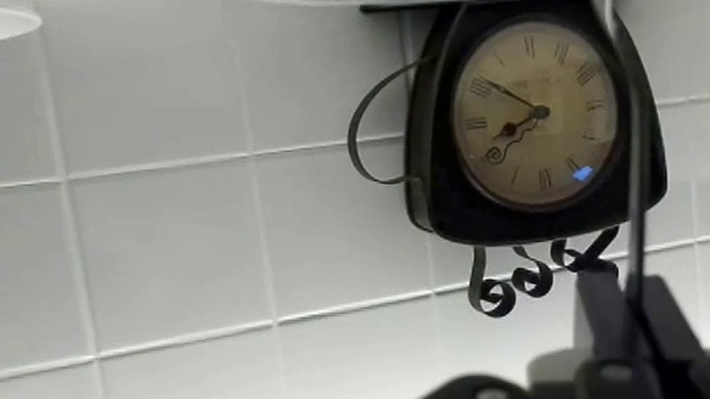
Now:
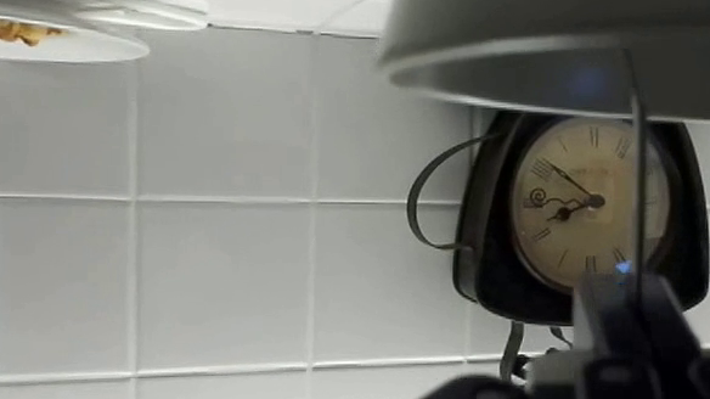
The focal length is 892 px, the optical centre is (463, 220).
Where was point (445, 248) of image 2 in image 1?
[394, 183]
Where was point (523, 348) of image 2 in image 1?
[488, 272]
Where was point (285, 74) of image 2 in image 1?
[199, 27]
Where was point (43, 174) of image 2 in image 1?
out of view
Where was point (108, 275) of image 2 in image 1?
[52, 261]
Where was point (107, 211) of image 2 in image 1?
[38, 195]
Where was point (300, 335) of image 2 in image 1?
[261, 292]
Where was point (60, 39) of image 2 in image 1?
out of view
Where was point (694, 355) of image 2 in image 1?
on the gripper
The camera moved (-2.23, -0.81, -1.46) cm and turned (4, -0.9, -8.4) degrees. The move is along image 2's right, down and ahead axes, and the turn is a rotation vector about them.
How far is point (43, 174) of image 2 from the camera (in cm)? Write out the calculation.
Same point in image 1: out of view, so can't triangulate
Depth by eye: about 54.0 cm
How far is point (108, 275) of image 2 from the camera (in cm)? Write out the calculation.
Same point in image 1: (52, 261)
Lens distortion: small
Without the rotation = (52, 261) rotated by (-4, 0.9, 8.4) degrees = (61, 264)
Parallax in x = 61 - 108 = -47 px
Pixels from centre = 61 - 463 = -402 px
Depth = (focal length * move right - pixels from centre * move ahead) / parallax = (892 * (-2.23) - (-402) * (-1.46)) / (-47) = (-1989.16 - 586.92) / (-47) = -2576.08 / (-47) = 54.8 cm
